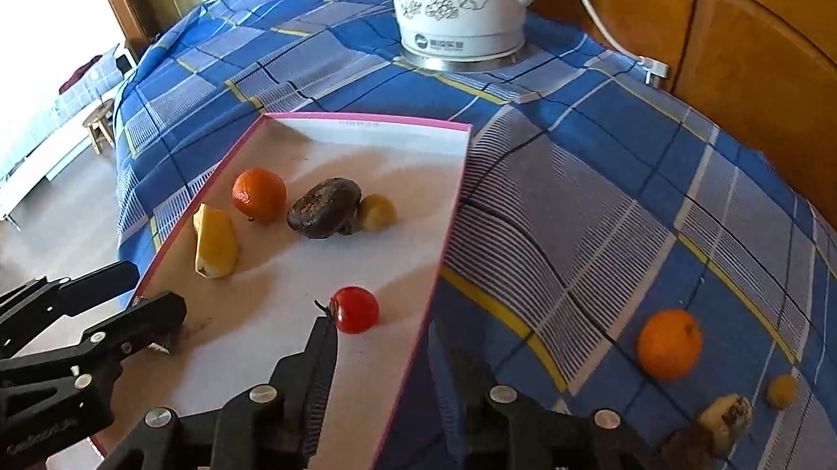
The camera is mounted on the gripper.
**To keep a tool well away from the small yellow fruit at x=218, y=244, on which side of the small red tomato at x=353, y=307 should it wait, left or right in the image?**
right

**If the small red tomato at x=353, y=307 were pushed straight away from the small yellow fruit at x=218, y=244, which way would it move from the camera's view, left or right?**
right

